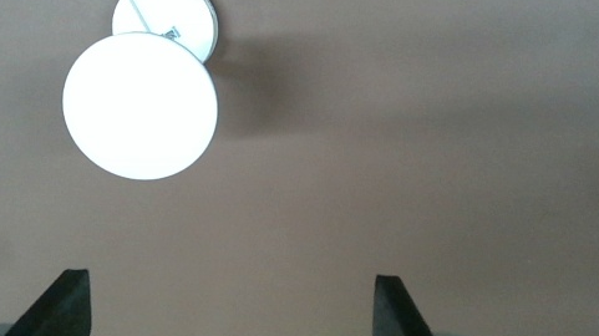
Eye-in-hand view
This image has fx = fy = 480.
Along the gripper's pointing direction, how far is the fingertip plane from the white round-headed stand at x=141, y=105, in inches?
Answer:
8.3 in.
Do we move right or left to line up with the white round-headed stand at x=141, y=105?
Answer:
Left.
